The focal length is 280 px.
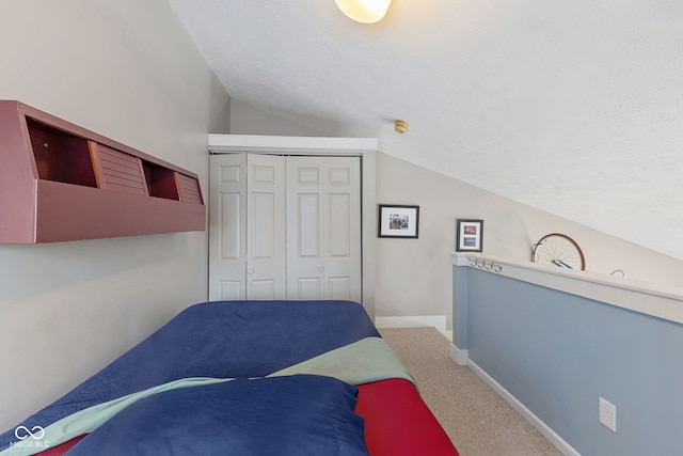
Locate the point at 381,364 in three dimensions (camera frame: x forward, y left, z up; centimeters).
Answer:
(104, -15, -51)

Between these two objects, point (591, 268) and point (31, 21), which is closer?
point (31, 21)

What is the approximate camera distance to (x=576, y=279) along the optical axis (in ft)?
4.64

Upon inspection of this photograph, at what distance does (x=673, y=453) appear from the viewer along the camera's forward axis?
105cm

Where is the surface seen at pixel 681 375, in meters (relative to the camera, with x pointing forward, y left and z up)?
(1.03, -1.27, -0.55)

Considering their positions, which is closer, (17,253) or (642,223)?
(17,253)

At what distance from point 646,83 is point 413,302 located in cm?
275

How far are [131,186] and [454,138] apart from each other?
7.79 feet

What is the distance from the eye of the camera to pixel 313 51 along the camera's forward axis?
1.91m

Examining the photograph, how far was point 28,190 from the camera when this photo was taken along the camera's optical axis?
67cm

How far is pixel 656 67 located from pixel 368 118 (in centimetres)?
189

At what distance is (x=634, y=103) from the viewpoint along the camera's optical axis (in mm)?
1376

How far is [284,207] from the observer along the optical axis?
2.62 metres

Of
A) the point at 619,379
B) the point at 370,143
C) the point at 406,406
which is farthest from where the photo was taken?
the point at 370,143

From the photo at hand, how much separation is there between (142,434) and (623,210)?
3.77 m

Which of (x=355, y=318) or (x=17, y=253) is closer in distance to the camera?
(x=17, y=253)

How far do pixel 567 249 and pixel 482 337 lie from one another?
2.29 metres

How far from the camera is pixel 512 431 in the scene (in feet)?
5.45

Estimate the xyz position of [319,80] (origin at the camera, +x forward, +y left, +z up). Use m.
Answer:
(2.26, 0.18, 1.21)

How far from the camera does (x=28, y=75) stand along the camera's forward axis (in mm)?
921

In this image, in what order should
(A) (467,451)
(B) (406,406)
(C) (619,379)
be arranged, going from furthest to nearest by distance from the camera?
1. (A) (467,451)
2. (C) (619,379)
3. (B) (406,406)

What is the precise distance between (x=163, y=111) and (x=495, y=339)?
2815mm

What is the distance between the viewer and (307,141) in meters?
2.60
